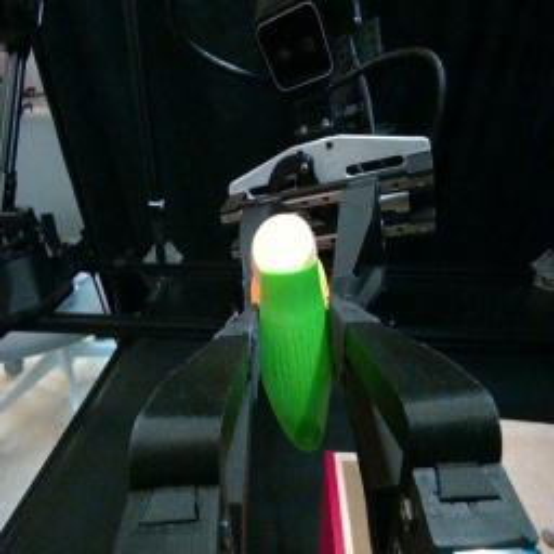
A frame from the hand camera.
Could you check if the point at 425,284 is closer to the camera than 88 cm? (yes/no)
Yes
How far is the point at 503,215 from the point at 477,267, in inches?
3.4 in or so.
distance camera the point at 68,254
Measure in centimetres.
Estimated at 64.2 cm.
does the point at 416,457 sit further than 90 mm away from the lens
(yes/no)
No
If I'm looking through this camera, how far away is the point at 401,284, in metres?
The depth is 0.661 m.
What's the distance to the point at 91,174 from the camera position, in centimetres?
Estimated at 67.7 cm.
